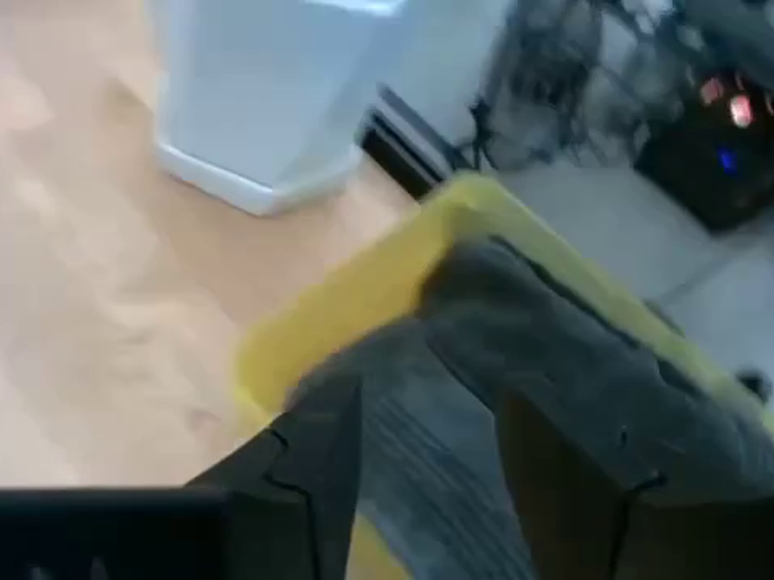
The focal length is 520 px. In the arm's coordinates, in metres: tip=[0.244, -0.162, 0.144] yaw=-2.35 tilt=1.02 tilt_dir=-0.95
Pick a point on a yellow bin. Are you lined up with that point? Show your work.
Yellow bin: at (366, 292)
Where the gripper would land if lowered vertically: (305, 538)
Gap right in the picture ~ 0.014 m
Gap up in the picture ~ 0.107 m
Picture right, in the arm's axes = (cos(yaw), sin(yaw)) = (cos(-2.35), sin(-2.35)) = (-0.703, -0.711)
Picture up, in the arm's axes = (-sin(yaw), cos(yaw)) = (0.711, -0.703)
Move = gap right * picture right + gap up * picture up = 0.014 * (-0.703, -0.711) + 0.107 * (0.711, -0.703) = (0.066, -0.085) m
Target = tip + move = (0.244, -0.162) + (0.066, -0.085) = (0.310, -0.247) m
Length of the move = sqrt(0.066**2 + (-0.085)**2) = 0.108 m
Lined up (within 0.02 m)? 0.108 >= 0.02, so no
